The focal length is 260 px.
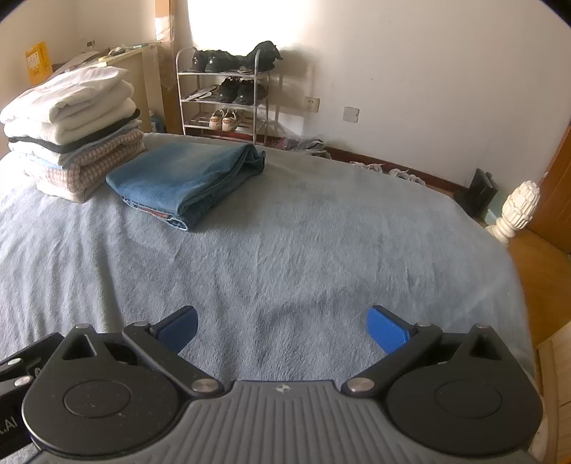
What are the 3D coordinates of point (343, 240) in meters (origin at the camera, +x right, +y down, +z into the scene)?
(0.095, -0.007, 0.407)

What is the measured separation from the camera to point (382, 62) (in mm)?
1072

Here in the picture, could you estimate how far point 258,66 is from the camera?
1.049 m

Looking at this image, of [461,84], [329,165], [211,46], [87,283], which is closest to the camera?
[87,283]

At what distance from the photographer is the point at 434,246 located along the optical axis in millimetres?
411

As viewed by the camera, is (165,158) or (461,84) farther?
(461,84)

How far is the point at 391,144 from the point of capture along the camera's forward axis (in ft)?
4.606

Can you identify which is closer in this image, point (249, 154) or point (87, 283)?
point (87, 283)

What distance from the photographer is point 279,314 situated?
317 mm

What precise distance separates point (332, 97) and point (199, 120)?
31.08 inches

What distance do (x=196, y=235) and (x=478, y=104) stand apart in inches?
62.48

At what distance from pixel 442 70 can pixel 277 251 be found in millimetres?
1398

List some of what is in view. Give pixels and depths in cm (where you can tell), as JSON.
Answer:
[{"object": "blue-grey bed cover", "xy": [321, 232], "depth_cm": 41.4}, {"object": "white carved bedpost", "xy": [517, 211]}, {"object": "metal shoe rack", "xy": [228, 96], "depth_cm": 120.0}]

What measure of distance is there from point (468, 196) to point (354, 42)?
107.7cm

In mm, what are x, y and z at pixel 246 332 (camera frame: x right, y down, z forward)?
(-43, 103, 300)

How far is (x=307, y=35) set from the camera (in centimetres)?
104.9

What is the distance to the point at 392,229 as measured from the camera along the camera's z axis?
0.431 m

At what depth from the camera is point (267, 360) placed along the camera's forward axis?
0.915 ft
